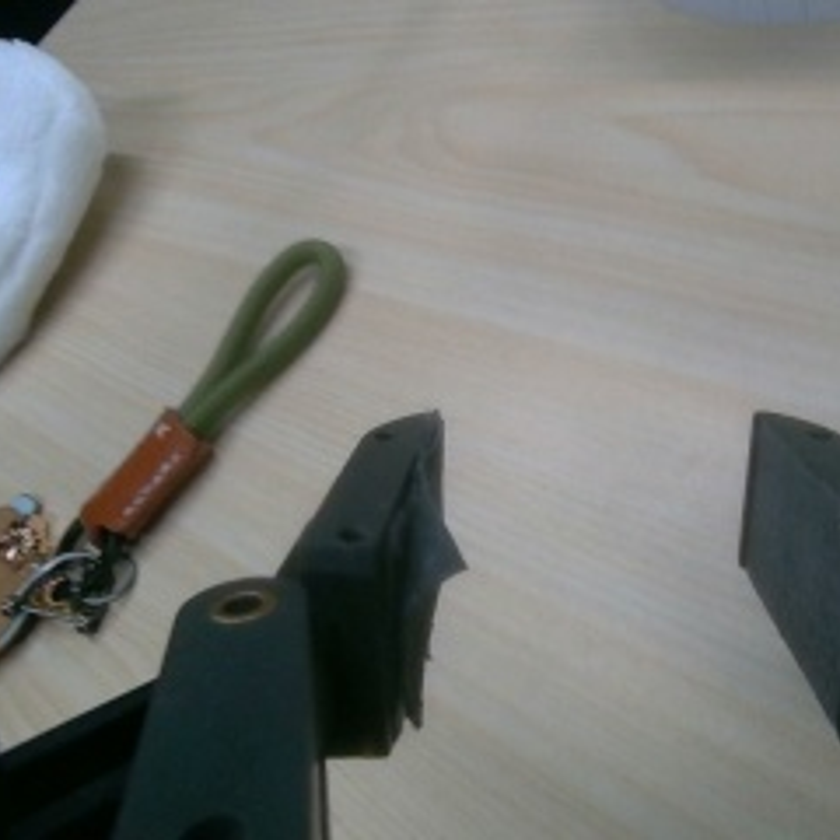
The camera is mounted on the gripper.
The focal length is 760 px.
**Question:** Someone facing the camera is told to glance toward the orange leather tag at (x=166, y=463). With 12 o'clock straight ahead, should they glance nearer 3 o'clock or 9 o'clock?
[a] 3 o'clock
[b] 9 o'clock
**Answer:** a

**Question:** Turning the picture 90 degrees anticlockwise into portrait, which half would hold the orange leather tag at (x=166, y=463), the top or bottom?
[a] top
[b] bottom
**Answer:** b

